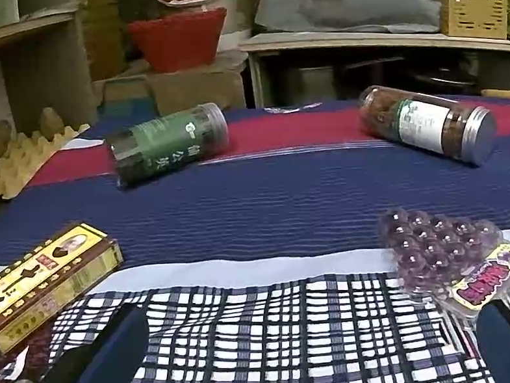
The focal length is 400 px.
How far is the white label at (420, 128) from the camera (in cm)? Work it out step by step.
Actual size ≈ 4.6 cm
Endpoints: (417, 147), (425, 102)
Apparent size = √((425 − 417)² + (147 − 102)²) = 46 px
Distance from the camera = focal length × actual size / apparent size = 400 × 4.6 / 46 = 40.0 cm
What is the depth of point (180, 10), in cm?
93.5
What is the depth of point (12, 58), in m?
0.714
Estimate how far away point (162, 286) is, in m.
0.248
